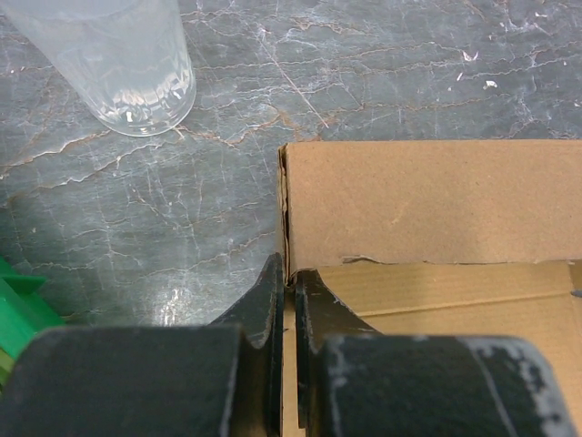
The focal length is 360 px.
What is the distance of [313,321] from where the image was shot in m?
0.08

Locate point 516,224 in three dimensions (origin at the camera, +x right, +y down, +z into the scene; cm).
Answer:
(6.9, 0.2, 11.1)

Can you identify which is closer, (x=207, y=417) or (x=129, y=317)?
(x=207, y=417)

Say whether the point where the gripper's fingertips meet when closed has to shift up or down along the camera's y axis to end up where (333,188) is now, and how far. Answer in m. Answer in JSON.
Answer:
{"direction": "up", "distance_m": 0.030}

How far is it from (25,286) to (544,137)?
0.32 m

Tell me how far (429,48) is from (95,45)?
0.21 m

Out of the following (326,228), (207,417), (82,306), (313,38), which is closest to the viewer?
(207,417)

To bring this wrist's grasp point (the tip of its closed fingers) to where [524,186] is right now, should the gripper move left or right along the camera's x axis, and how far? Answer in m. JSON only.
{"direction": "right", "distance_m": 0.078}

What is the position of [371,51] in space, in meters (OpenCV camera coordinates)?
(0.051, -0.114, 0.242)

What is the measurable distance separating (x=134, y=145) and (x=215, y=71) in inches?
2.73

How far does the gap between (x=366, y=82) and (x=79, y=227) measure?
196mm

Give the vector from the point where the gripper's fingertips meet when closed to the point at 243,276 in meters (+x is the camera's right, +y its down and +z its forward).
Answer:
(-0.028, 0.013, 0.052)

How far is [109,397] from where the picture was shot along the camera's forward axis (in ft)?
0.10

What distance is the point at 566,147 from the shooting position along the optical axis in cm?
12.5

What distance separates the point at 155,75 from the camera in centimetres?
17.0

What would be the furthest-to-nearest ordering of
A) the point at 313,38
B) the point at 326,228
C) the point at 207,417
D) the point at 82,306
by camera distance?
the point at 313,38 → the point at 82,306 → the point at 326,228 → the point at 207,417

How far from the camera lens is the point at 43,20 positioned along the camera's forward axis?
12.2cm

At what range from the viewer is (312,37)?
23.9cm

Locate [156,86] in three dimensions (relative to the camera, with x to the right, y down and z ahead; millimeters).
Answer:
(-70, -67, 178)

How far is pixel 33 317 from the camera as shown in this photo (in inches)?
5.34

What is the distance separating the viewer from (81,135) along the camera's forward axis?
0.685 ft

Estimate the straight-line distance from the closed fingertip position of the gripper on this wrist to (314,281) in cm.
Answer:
3.7

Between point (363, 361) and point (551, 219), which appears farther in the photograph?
point (551, 219)

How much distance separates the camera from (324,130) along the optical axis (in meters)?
0.23

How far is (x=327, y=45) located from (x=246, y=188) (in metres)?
0.11

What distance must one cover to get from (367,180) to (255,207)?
0.346 ft

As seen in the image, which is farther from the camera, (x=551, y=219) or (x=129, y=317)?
(x=129, y=317)
